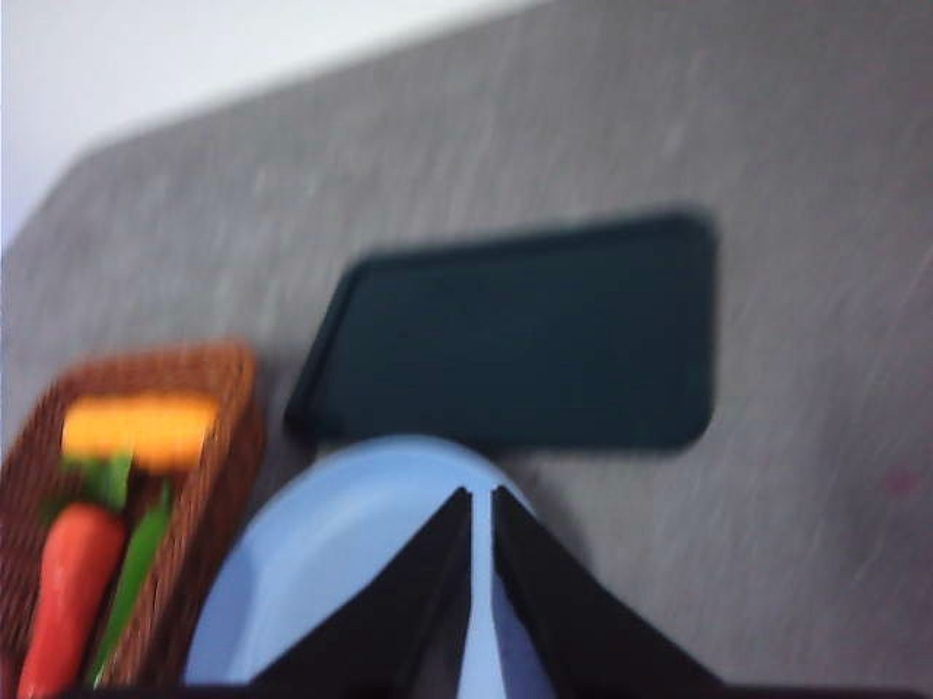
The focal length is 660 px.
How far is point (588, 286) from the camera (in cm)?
39.4
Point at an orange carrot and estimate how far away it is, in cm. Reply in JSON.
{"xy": [82, 549], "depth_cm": 38.3}
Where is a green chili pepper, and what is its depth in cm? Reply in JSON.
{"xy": [150, 530], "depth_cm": 37.7}
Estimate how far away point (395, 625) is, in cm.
7.5
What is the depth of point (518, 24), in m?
0.63
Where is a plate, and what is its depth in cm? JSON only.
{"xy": [338, 523], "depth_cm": 37.2}
